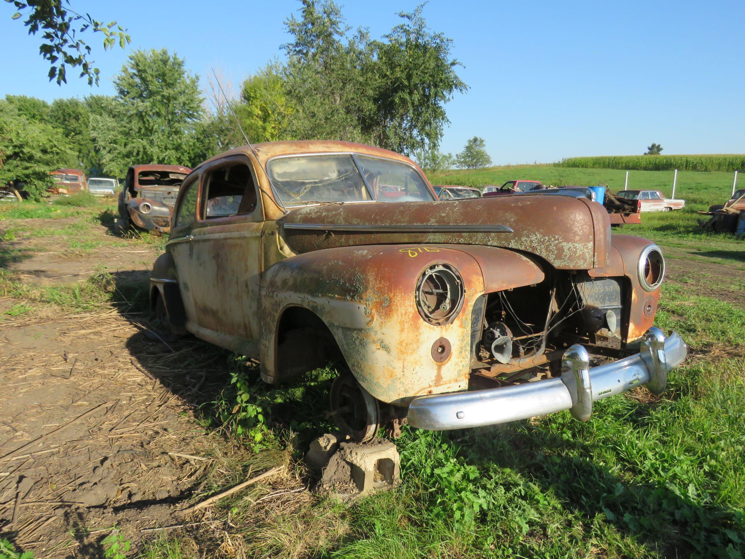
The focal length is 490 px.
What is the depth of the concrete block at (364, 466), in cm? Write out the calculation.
Edges: (322, 470), (399, 469)
Physical span ≈ 36.4 cm
Span in pixels = √((399 - 322)² + (470 - 469)²) = 77 px
Depth = focal length · physical span / span in pixels = 490 · 36.4 / 77 = 231.6 cm
